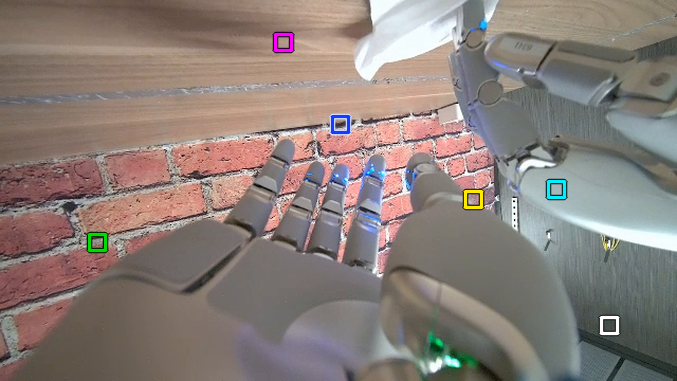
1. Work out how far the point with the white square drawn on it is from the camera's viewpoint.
61.2 inches
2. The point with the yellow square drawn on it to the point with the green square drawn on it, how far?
40.6 inches
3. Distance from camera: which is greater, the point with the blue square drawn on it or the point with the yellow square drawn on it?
The point with the yellow square drawn on it
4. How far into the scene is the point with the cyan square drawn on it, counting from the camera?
5.1 inches
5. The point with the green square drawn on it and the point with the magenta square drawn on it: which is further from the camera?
The point with the green square drawn on it
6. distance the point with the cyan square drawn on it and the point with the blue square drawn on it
20.6 inches
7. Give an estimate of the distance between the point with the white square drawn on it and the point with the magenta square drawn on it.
96.0 inches
